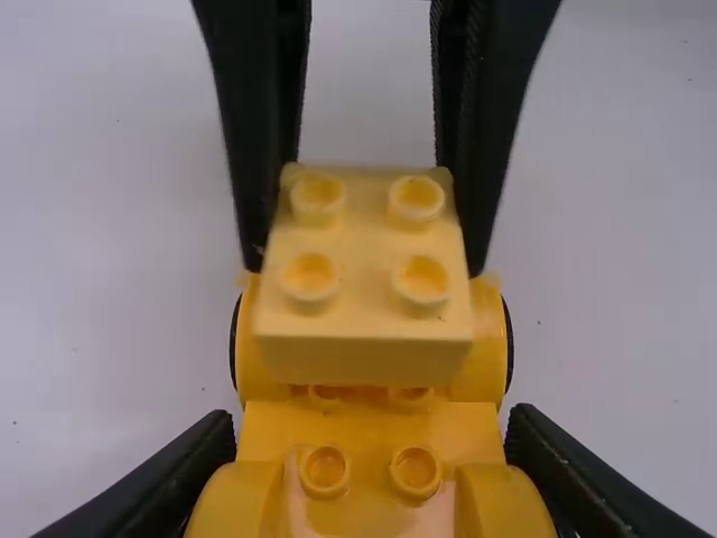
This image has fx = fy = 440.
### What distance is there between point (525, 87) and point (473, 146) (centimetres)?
1.2 cm.

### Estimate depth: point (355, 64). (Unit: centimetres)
22.3 cm.

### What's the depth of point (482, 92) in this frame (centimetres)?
6.7 cm.

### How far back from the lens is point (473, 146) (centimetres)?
7.1 cm.

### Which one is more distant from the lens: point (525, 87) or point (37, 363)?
Point (37, 363).

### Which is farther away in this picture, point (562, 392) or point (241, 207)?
Point (562, 392).

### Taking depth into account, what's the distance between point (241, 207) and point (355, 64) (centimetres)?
17.7 cm.

